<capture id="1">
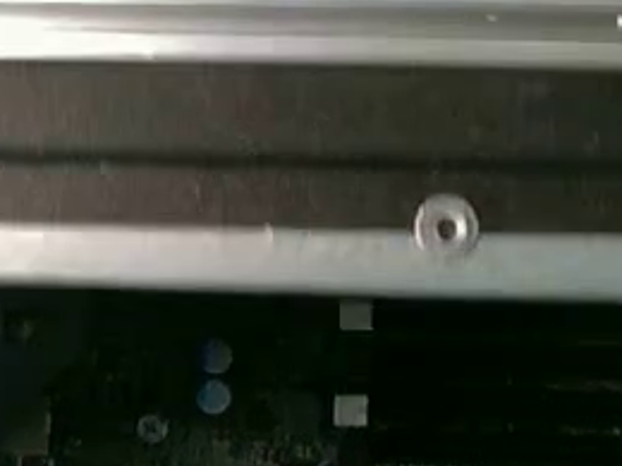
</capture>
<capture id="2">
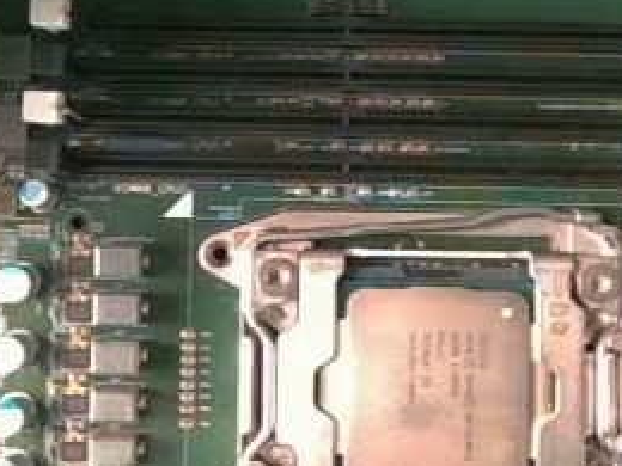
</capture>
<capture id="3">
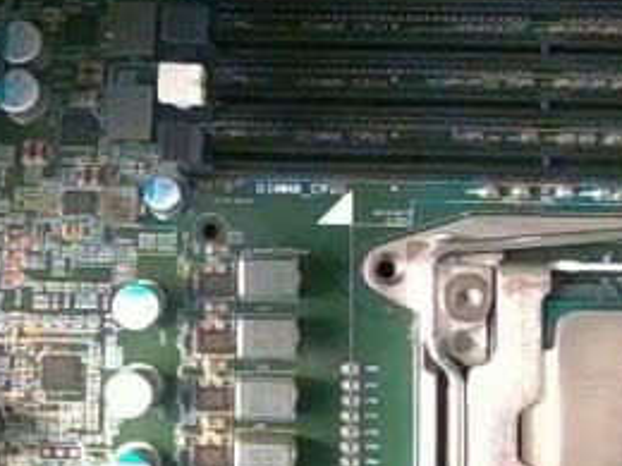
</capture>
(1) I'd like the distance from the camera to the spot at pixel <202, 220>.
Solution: 17.2 cm
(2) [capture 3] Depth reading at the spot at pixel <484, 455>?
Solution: 16.4 cm
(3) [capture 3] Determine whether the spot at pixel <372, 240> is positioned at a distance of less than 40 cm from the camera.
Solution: Yes
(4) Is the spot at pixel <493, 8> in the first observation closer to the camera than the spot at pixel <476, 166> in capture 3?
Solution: No
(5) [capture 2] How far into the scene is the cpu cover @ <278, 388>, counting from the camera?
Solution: 20.5 cm
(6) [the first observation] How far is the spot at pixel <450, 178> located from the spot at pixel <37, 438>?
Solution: 14.8 cm
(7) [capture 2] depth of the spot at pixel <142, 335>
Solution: 20.9 cm
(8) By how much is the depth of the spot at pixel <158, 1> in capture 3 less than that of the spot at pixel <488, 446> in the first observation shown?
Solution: 5.4 cm
